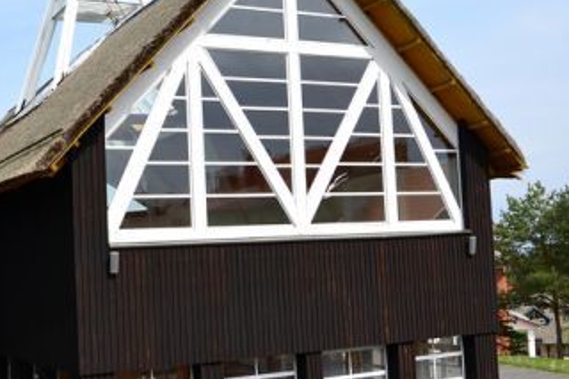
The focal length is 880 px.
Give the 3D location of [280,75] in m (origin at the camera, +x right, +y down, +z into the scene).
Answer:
(-0.10, -2.50, 19.26)

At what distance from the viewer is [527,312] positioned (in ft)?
271

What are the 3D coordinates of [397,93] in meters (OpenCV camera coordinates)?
(2.61, -2.25, 20.78)

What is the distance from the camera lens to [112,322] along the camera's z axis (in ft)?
55.5

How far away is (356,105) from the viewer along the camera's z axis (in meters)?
20.1

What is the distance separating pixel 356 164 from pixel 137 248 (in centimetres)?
561

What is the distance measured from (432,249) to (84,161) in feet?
28.4

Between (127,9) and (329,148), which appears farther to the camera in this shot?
(127,9)

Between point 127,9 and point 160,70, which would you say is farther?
point 127,9

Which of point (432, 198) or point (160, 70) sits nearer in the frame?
point (160, 70)

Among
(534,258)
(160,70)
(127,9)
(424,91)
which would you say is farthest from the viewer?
(534,258)

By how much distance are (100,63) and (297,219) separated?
5821 mm

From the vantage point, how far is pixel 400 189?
818 inches

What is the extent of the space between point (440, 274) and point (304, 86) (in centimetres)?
552

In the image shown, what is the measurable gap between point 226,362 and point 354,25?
8085 millimetres

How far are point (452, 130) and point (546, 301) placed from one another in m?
36.7

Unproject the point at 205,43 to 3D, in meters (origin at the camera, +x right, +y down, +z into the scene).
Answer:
(-1.67, -3.08, 18.38)

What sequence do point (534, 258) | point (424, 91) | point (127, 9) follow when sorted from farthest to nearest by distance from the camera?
point (534, 258) > point (127, 9) > point (424, 91)

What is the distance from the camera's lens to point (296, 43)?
64.0 ft

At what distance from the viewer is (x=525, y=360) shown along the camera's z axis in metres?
37.6

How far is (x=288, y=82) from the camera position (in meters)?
19.3

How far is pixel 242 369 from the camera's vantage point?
19.0 meters

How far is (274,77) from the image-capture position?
19.2 metres
